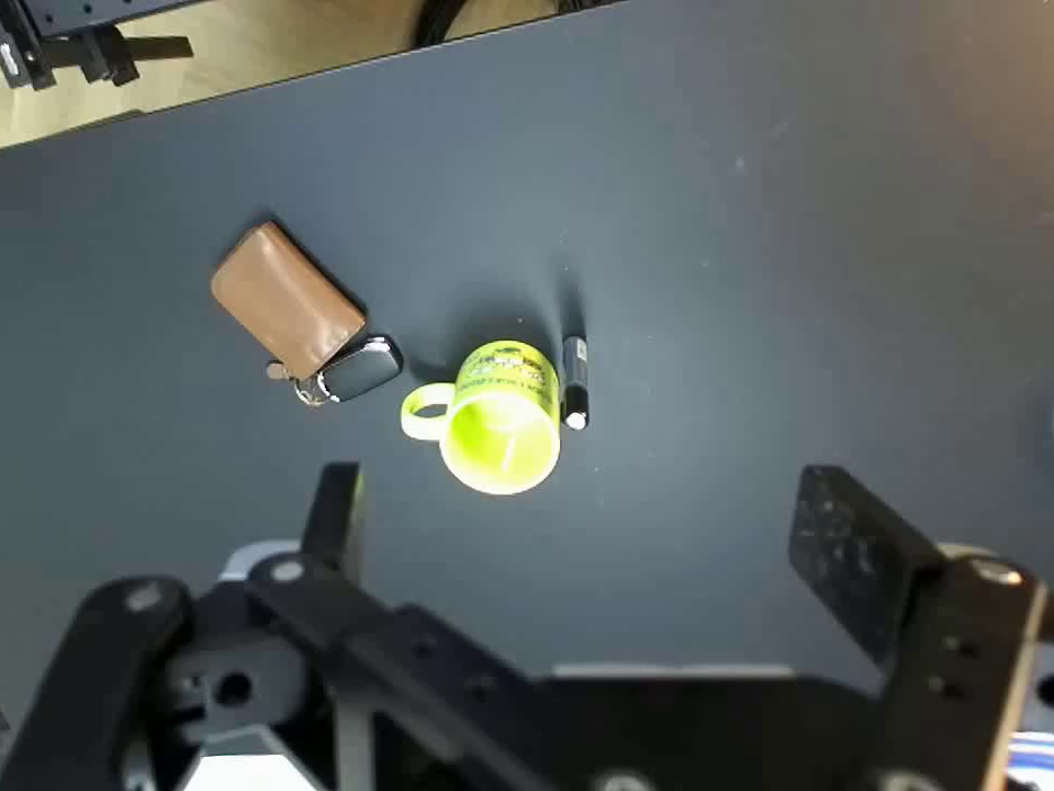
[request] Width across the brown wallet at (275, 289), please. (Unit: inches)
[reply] It's about 3.0 inches across.
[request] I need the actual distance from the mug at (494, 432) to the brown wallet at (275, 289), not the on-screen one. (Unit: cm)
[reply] Looks like 21.3 centimetres.
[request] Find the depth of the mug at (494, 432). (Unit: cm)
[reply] 67.4 centimetres.
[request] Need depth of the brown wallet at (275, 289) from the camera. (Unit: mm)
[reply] 632 millimetres or so.
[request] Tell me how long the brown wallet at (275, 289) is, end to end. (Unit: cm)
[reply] Approximately 11.1 centimetres.
